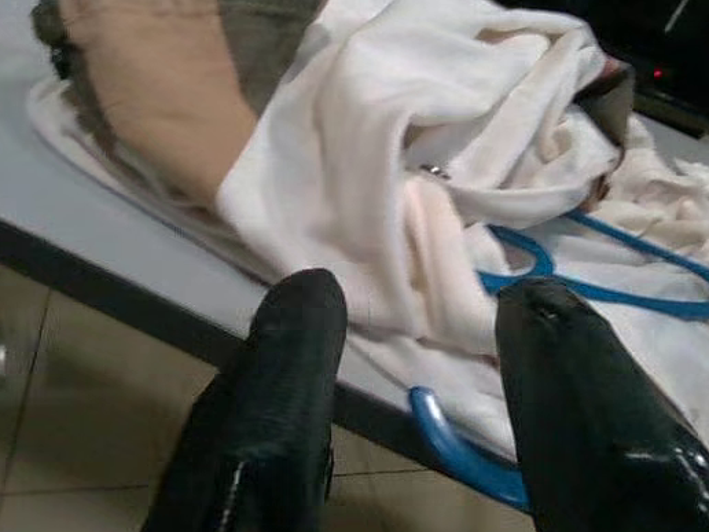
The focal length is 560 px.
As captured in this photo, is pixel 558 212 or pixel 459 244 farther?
pixel 558 212

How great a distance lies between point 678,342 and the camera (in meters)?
0.220

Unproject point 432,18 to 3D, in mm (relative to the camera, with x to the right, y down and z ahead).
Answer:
(32, -103, 229)

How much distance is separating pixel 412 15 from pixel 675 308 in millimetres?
166

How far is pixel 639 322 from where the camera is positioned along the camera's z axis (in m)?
0.218

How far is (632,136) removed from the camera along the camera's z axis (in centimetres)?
37.1

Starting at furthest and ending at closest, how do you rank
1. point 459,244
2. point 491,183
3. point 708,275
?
point 708,275
point 491,183
point 459,244

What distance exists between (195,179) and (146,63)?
4.2 cm

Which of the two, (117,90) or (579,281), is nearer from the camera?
(117,90)

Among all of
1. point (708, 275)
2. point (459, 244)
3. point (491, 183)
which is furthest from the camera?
point (708, 275)

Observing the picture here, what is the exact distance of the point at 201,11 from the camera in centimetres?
19.2

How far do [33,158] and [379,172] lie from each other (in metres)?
0.127

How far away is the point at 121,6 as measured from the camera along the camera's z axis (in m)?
0.177

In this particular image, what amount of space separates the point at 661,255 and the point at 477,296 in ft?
0.574

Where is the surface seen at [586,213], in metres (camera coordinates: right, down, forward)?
(0.125, -0.028, 0.294)

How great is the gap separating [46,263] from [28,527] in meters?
0.863

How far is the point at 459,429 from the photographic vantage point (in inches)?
6.30

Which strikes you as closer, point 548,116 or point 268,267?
point 268,267

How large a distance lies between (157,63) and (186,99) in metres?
0.014

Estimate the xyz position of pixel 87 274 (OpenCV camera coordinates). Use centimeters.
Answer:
(-8.2, 0.3, 17.2)

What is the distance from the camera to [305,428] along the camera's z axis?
0.064 metres

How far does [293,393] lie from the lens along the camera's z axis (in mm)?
67

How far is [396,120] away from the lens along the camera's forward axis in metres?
0.170
